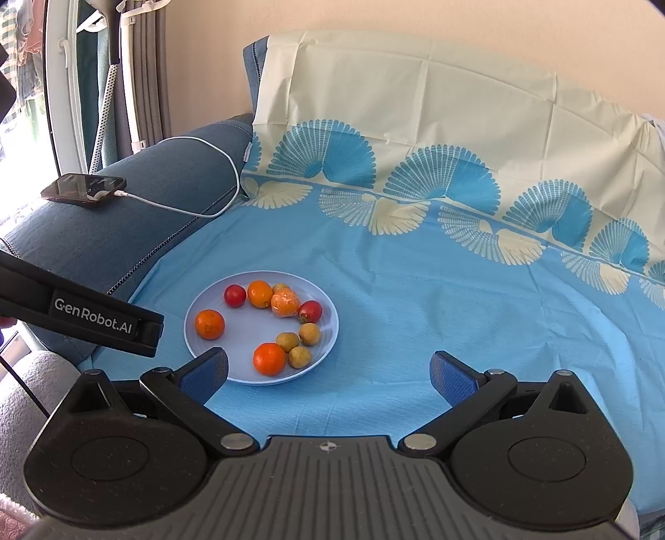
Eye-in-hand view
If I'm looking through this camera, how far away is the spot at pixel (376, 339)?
Close to 16.0 in.
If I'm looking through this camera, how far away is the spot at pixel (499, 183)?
Close to 24.1 in.
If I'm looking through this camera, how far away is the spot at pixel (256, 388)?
Close to 12.8 in.
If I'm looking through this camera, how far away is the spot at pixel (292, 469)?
Close to 2.0 in.
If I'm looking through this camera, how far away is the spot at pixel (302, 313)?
Close to 16.0 in.
